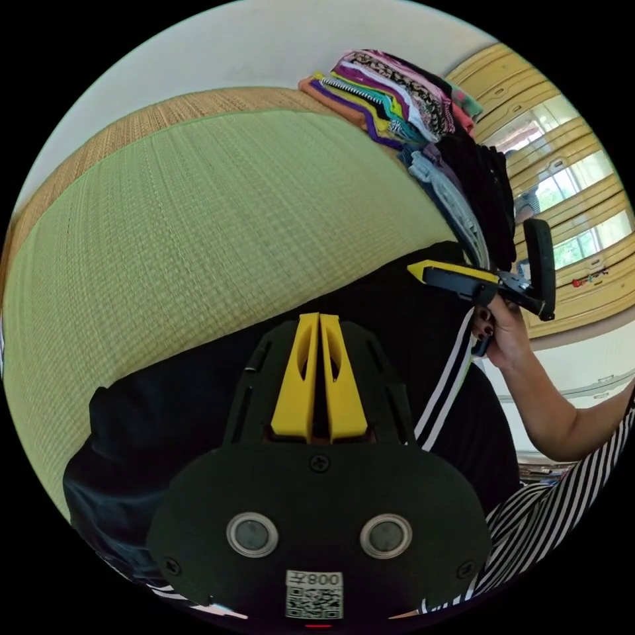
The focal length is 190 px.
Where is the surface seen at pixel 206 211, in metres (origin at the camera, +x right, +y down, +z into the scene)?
(-0.163, -0.159, 0.205)

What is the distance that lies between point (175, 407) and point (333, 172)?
47.1 centimetres

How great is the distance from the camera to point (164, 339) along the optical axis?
164mm

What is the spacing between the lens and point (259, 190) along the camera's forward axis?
0.798 feet

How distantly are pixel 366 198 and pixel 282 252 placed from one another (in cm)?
24.8

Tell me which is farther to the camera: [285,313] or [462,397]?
[462,397]

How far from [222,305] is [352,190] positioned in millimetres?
337

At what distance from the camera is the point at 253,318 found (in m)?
0.210

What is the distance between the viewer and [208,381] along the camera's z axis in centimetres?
16.1

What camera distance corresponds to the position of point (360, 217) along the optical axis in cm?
31.5

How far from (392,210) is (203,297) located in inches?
16.47

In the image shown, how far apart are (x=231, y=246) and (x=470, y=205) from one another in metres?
0.691

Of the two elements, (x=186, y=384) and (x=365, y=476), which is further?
(x=186, y=384)

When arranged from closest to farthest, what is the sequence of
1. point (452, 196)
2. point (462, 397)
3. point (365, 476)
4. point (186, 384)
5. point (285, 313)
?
point (365, 476) → point (186, 384) → point (285, 313) → point (462, 397) → point (452, 196)

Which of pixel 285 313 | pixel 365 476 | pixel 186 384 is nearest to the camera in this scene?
pixel 365 476

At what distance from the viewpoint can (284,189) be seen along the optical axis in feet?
0.858

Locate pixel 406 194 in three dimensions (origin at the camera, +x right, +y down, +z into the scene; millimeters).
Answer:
(241, -368, 420)

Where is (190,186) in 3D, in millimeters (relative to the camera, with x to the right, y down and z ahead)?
(-203, -213, 198)

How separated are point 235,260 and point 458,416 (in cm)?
48.5

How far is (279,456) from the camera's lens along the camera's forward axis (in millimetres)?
49

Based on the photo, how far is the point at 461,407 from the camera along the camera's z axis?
0.989 ft

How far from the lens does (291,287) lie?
0.236 metres

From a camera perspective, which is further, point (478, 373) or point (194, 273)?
point (478, 373)
